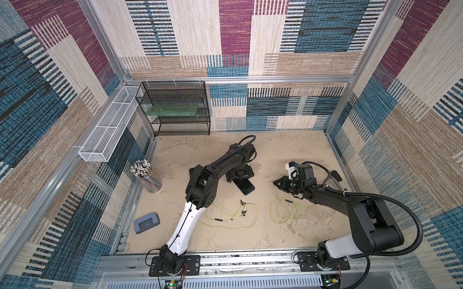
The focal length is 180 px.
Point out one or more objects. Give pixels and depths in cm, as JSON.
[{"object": "cup of coloured pencils", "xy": [152, 182], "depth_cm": 91.2}, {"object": "green board on shelf", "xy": [159, 110], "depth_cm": 99.6}, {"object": "black wire mesh shelf", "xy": [177, 107], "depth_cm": 110.2}, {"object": "blue grey stapler", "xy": [150, 220], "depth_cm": 84.8}]
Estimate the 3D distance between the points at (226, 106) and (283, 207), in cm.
65.9
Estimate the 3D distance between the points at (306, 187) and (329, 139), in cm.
69.0
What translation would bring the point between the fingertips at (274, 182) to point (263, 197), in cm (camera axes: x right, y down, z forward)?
-5.4, 7.5, -0.6
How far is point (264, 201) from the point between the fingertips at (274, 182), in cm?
10.7
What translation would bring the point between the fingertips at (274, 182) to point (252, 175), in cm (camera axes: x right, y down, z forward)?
-10.9, -3.7, 0.7
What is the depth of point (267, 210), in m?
0.899
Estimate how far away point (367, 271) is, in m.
0.701
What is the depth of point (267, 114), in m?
1.175
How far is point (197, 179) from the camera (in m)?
0.625
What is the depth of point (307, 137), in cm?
121.0
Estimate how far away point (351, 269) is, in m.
0.740
